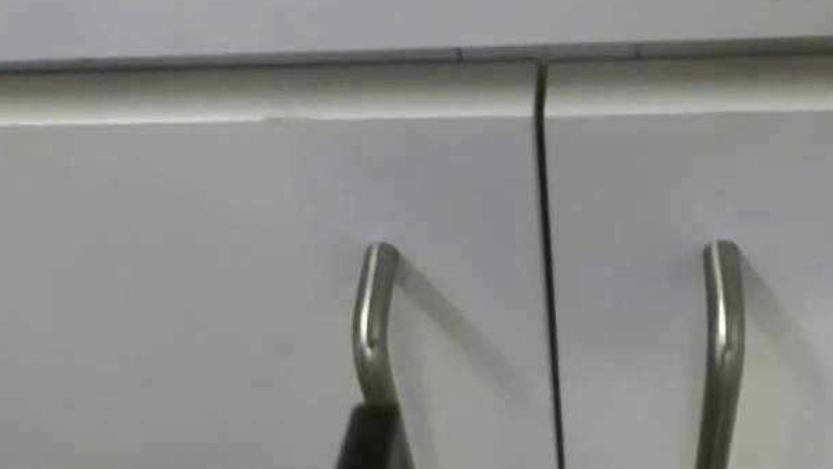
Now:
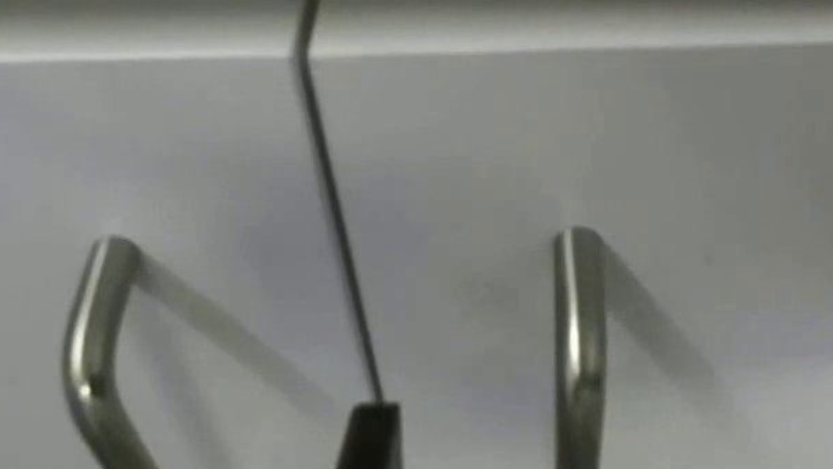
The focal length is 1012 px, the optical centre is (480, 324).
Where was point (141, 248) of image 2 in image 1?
[400, 253]
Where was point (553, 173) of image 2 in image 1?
[708, 200]
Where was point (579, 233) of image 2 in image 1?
[723, 245]
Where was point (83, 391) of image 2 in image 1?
[367, 352]
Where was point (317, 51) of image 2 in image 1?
[549, 113]
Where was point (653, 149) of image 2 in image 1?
[783, 184]
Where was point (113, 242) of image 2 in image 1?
[382, 247]
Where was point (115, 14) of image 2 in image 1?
[404, 87]
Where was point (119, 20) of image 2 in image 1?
[407, 91]
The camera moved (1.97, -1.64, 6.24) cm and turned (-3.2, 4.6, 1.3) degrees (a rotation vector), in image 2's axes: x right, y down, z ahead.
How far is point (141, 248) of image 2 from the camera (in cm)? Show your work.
Same point in image 1: (400, 253)
Lens distortion: small
Without the rotation = (400, 253) rotated by (3.2, -4.6, -1.3) degrees = (315, 198)
Shift in x = 315 - 141 = 174 px
Pixels from centre = 315 - 480 = -165 px
Depth = (focal length · move right - pixels from centre · move ahead) / shift = (1012 · 1.97 - (-165) · 6.24) / 174 = (1993.64 - (-1029.6)) / 174 = 3023.24 / 174 = 17.4 cm
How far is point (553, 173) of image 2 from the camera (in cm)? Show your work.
Same point in image 1: (708, 200)
Lens distortion: small
Without the rotation = (708, 200) rotated by (3.2, -4.6, -1.3) degrees = (622, 140)
Shift in x = 622 - 553 = 69 px
Pixels from centre = 622 - 480 = 142 px
Depth = (focal length · move right - pixels from centre · move ahead) / shift = (1012 · 1.97 - 142 · 6.24) / 69 = (1993.64 - 886.08) / 69 = 1107.56 / 69 = 16.1 cm
